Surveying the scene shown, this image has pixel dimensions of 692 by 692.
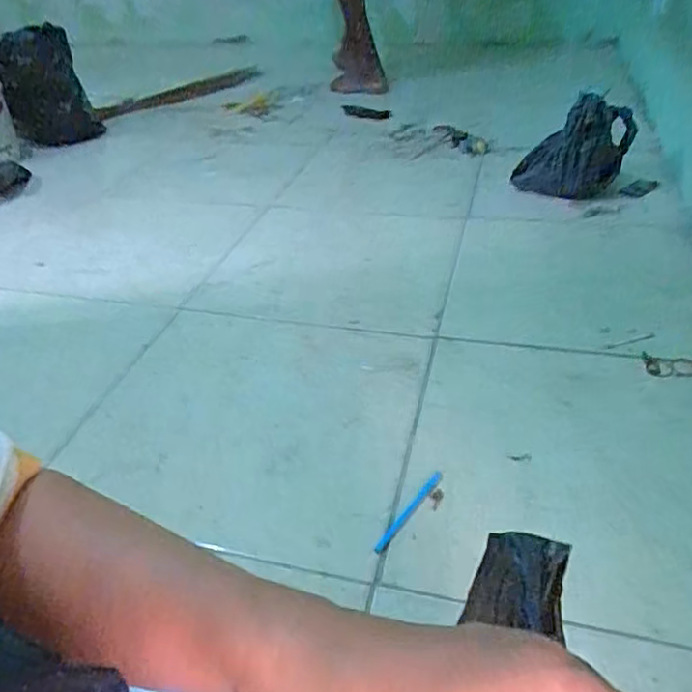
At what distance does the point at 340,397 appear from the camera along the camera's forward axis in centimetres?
80.4

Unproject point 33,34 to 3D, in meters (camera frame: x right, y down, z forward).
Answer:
(-1.223, -1.219, 2.436)

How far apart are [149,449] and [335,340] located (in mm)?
306

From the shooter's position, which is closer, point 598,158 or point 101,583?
point 101,583

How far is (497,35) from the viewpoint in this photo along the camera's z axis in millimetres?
2419

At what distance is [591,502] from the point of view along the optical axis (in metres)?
0.64

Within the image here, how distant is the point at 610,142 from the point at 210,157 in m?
1.14

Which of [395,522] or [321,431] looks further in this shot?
[321,431]

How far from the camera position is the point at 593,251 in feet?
3.74

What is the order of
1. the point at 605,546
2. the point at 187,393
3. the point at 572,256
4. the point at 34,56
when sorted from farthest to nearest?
the point at 34,56, the point at 572,256, the point at 187,393, the point at 605,546

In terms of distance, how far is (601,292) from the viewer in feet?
3.26

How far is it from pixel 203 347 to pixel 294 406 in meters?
0.23

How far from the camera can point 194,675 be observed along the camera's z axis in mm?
253

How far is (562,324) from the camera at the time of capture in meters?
0.90

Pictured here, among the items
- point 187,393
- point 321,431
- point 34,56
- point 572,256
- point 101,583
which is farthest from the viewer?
point 34,56

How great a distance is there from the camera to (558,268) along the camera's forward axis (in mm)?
1082

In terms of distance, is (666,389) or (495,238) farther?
(495,238)

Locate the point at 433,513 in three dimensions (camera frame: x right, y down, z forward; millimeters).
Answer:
(90, 173, 641)

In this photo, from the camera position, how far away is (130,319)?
1025 mm

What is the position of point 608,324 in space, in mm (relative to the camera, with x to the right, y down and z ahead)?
(383, -32, 908)

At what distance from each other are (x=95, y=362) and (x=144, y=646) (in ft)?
2.53

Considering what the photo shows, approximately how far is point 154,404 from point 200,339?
14.6cm

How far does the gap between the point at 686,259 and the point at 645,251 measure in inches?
3.10
